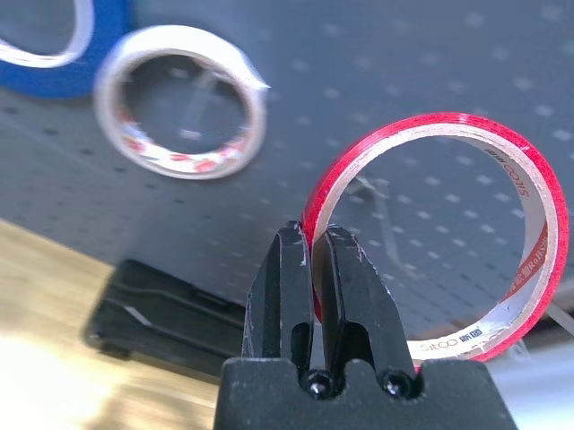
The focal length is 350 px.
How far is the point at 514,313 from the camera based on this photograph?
135 millimetres

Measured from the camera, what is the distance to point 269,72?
0.676ft

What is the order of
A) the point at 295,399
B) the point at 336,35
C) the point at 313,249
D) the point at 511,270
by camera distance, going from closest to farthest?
the point at 295,399, the point at 313,249, the point at 336,35, the point at 511,270

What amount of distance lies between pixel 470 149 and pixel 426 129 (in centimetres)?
14.5

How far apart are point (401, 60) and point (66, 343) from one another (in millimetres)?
340

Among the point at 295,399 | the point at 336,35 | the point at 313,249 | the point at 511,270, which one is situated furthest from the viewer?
the point at 511,270

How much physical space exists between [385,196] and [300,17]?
0.143 m

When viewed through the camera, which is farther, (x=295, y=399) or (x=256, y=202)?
(x=256, y=202)

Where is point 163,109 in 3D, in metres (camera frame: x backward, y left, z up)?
(-0.221, 0.073, 0.066)

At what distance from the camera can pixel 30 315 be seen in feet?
0.990

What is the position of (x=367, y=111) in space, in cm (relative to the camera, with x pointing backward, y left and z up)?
(-22.1, -5.4, 6.5)

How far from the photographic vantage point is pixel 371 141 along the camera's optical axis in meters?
0.116

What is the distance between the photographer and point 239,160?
0.757ft

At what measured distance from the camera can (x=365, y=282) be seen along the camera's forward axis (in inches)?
3.71

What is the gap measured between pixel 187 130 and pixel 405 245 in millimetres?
205

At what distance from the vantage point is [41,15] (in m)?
0.187

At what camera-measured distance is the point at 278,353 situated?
77mm

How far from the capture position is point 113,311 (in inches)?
12.41

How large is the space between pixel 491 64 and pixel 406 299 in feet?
0.832

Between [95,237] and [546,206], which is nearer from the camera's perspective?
[546,206]

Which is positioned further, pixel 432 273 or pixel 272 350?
pixel 432 273

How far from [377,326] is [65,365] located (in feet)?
1.032

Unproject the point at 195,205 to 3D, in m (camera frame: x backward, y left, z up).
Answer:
(-0.291, 0.070, 0.008)
